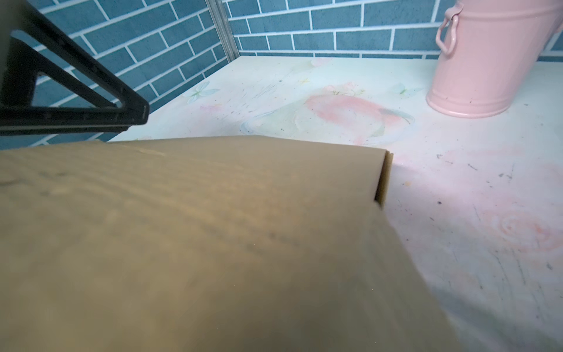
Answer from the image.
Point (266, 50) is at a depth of 61.1 cm.
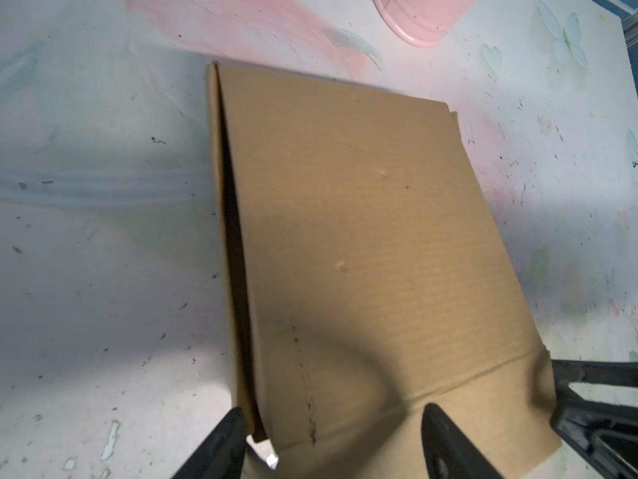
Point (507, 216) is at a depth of 27.6 cm.
